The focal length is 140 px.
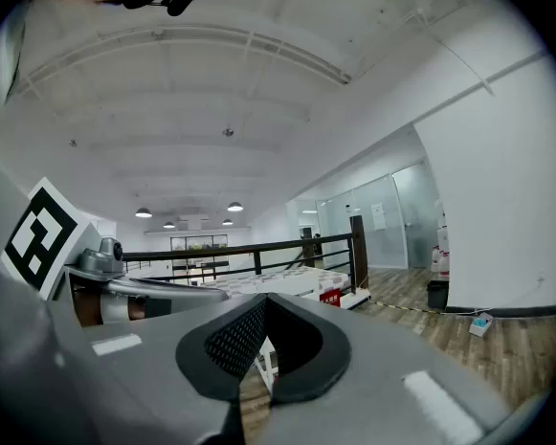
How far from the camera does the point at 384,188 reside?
10.765ft

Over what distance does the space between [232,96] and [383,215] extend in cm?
436.2

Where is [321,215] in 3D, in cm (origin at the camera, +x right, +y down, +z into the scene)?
(156.1, -23.9, 514.3)

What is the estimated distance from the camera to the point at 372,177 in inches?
137.70

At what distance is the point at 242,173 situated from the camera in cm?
463.1

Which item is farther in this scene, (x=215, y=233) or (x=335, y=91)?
(x=215, y=233)

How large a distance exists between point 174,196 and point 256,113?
4080 millimetres

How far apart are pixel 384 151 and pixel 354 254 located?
8.621ft

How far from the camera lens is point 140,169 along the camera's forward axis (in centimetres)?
305.4

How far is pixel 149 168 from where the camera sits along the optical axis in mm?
3180

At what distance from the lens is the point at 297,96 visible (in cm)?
228.4

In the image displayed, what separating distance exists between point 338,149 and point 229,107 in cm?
221.6

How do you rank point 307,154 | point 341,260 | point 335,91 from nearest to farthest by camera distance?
point 335,91, point 307,154, point 341,260

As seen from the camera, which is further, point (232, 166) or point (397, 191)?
point (232, 166)

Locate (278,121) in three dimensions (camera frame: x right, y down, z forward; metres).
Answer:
(0.048, -2.302, 2.874)

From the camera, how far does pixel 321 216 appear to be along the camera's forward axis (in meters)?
5.133

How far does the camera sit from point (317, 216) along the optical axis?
16.954 feet

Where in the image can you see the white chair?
[261,362]
